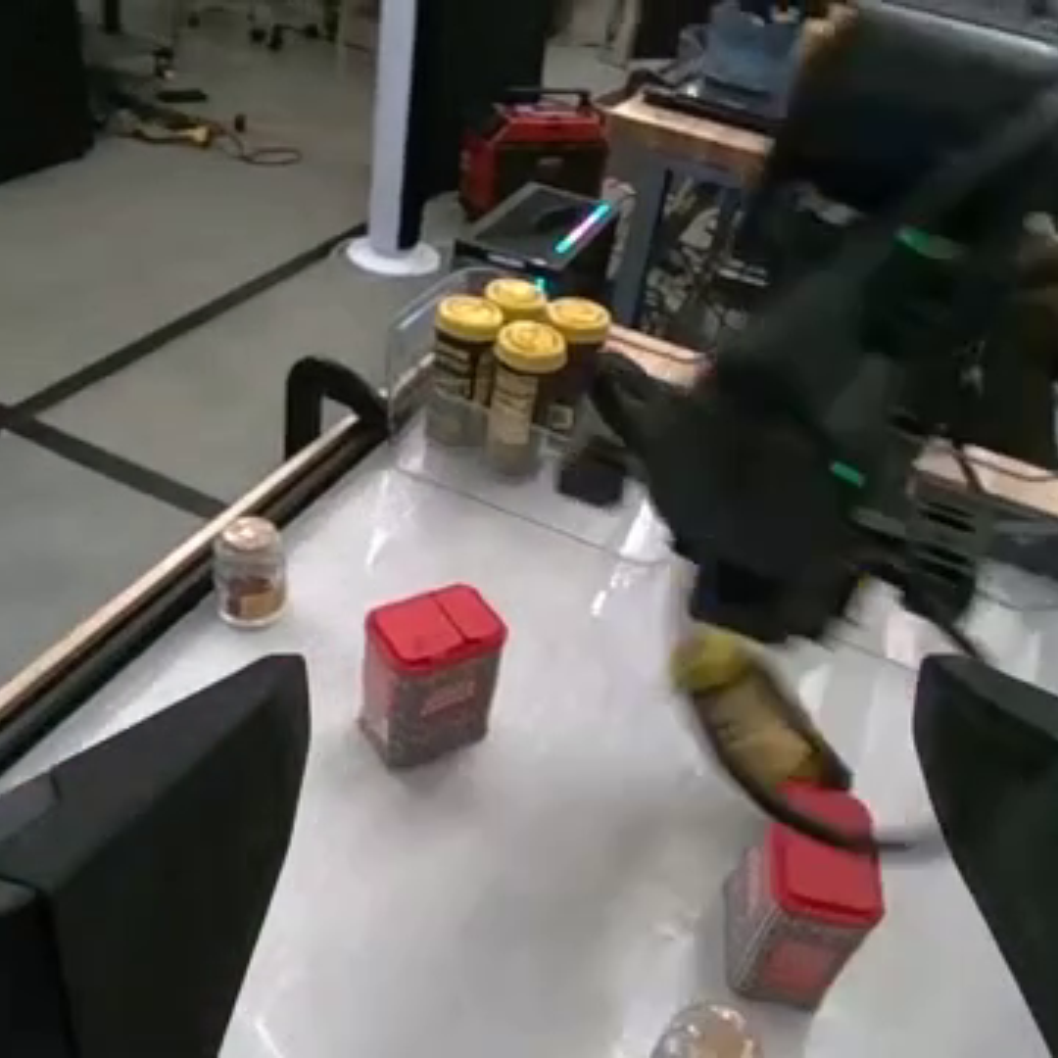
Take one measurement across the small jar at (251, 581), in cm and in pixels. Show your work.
Physical span ≈ 6.8 cm
Edge pixels: (251, 518), (251, 627)
Span in pixels = 627 - 518 = 109 px
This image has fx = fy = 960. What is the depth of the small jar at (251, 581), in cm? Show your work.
Depth = focal length × physical span / span in pixels = 960 × 6.8 / 109 = 59.9 cm
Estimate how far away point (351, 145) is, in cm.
395.2
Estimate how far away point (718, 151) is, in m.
1.689
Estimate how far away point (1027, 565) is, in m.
0.739
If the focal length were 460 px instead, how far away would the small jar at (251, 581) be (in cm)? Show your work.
Depth = focal length × physical span / span in pixels = 460 × 6.8 / 109 = 28.7 cm
